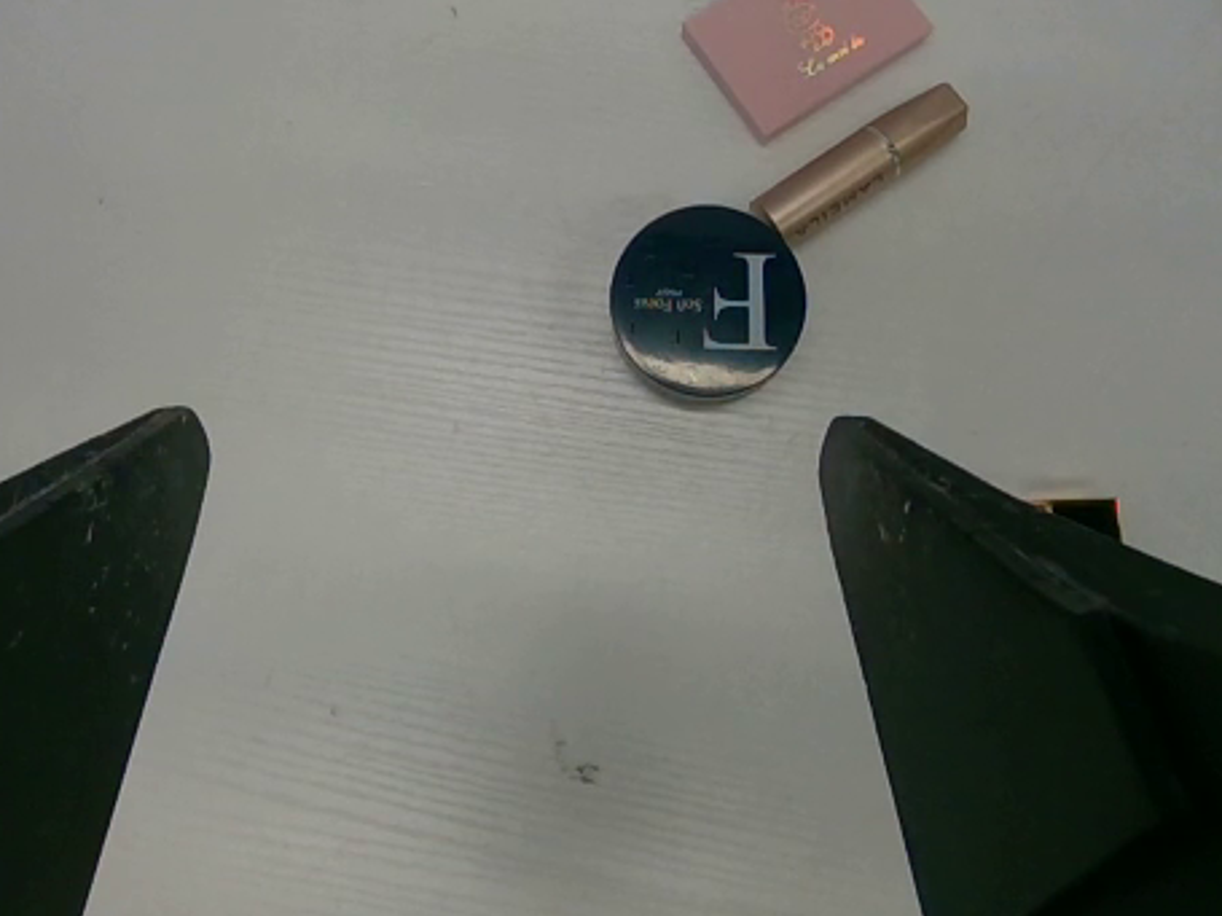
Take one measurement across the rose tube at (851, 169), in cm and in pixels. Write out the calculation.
Physical span ≈ 7.8 cm
Edge pixels: (770, 222), (962, 98)
Apparent span = sqrt((962 - 770)^2 + (222 - 98)^2) = 229 px
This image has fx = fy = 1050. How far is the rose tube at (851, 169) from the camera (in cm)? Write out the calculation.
Depth = focal length * physical span / apparent span = 1050 * 7.8 / 229 = 35.8 cm
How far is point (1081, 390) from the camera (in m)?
0.349
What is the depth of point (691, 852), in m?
0.328
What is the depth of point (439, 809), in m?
0.335
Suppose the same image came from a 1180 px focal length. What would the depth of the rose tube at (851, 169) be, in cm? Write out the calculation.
Depth = focal length * physical span / apparent span = 1180 * 7.8 / 229 = 40.2 cm
